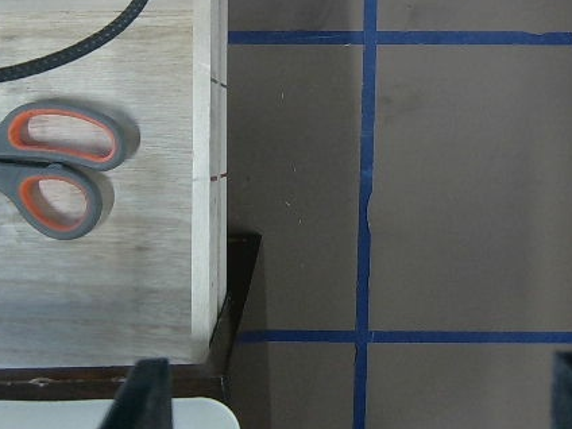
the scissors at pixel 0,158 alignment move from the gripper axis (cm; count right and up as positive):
[-19.3, 2.7]
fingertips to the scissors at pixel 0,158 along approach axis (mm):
204
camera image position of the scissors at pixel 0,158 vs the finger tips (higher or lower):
higher
